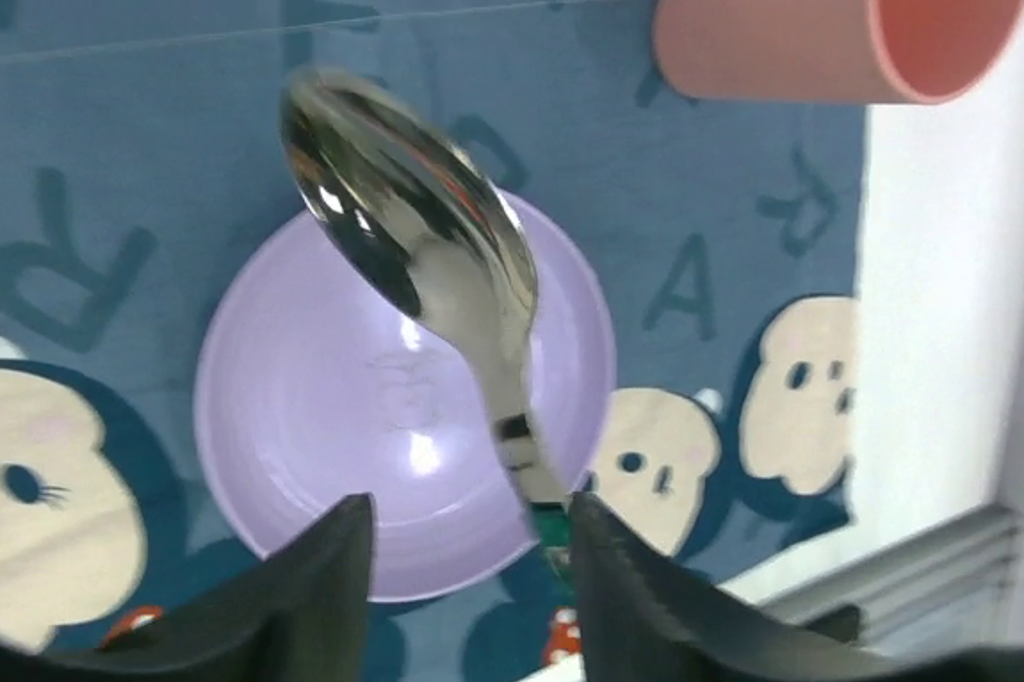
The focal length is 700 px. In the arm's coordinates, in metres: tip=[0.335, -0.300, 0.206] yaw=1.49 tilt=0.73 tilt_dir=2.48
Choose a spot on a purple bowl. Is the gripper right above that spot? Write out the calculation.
Purple bowl: at (325, 401)
Where the gripper would land: (292, 364)
Offset right in the image ≈ 0.014 m
Offset up in the image ≈ -0.019 m
Image right, in the arm's axes = (cos(yaw), sin(yaw)) = (cos(1.49), sin(1.49)) = (0.081, 0.997)
Image up, in the arm's axes = (-sin(yaw), cos(yaw)) = (-0.997, 0.081)
Move = offset right · image right + offset up · image up = 0.014 · (0.081, 0.997) + (-0.019) · (-0.997, 0.081) = (0.020, 0.012) m
Target = tip + move = (0.335, -0.300) + (0.020, 0.012) = (0.355, -0.288) m
Length of the move = √(0.020² + 0.012²) = 0.023 m
Lined up (within 0.02 m)? 0.023 ≥ 0.02, so no
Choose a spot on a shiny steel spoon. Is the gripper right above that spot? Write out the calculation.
Shiny steel spoon: at (401, 198)
Where the gripper would land: (292, 364)
Offset right in the image ≈ -0.010 m, after correcting for the viewing angle (in raw pixels, the point is right of the landing spot)
Offset up in the image ≈ 0.064 m
Image right, in the arm's axes = (cos(yaw), sin(yaw)) = (cos(1.49), sin(1.49)) = (0.081, 0.997)
Image up, in the arm's axes = (-sin(yaw), cos(yaw)) = (-0.997, 0.081)
Move = offset right · image right + offset up · image up = -0.010 · (0.081, 0.997) + 0.064 · (-0.997, 0.081) = (-0.065, -0.005) m
Target = tip + move = (0.335, -0.300) + (-0.065, -0.005) = (0.270, -0.305) m
Length of the move = √((-0.065)² + (-0.005)²) = 0.065 m
Lined up (within 0.02 m)? 0.065 ≥ 0.02, so no
